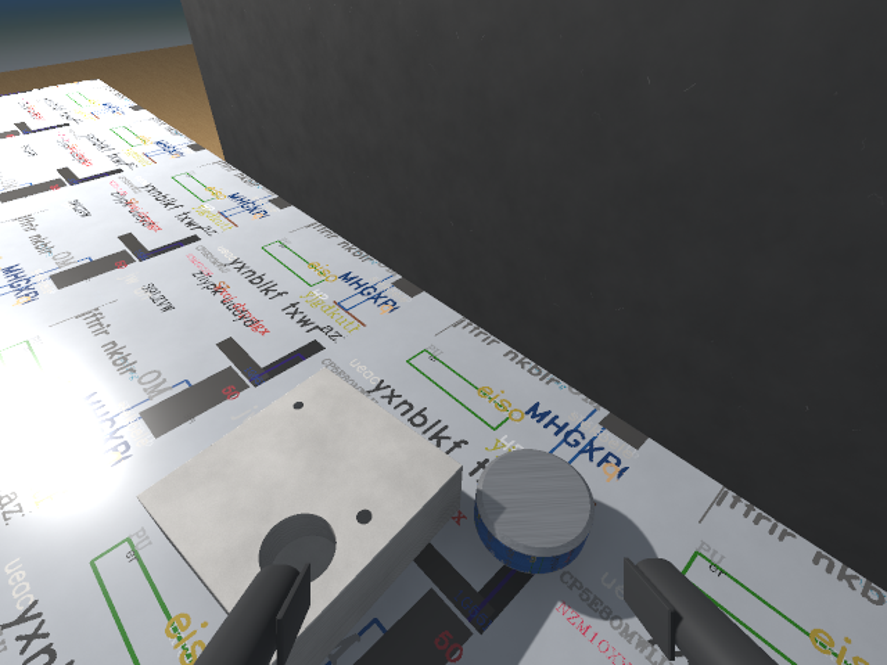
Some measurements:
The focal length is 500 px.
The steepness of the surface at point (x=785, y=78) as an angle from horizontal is 90°.
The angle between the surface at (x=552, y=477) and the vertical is 90°.
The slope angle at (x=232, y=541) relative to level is 0°.
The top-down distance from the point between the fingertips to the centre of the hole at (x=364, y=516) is 123 millimetres.
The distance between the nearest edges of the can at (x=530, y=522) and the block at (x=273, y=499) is 11 millimetres.
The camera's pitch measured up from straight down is 49°.
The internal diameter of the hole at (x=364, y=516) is 10 millimetres.
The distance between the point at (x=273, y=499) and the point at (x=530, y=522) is 173 millimetres.
